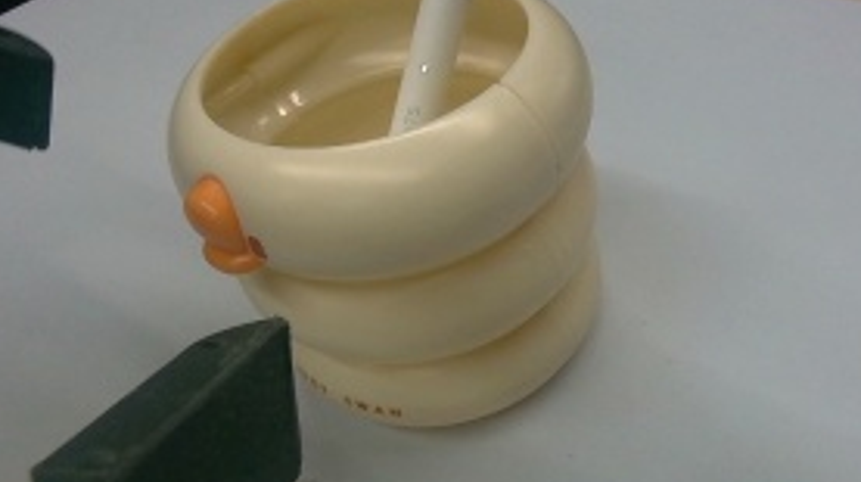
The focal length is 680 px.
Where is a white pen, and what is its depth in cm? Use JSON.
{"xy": [439, 17], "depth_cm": 16.6}
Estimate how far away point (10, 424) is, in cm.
21.7
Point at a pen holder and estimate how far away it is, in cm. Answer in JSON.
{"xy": [405, 241], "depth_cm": 13.6}
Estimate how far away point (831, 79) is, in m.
0.285
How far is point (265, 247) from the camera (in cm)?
13.7
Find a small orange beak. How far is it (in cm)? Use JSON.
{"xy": [234, 250], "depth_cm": 13.9}
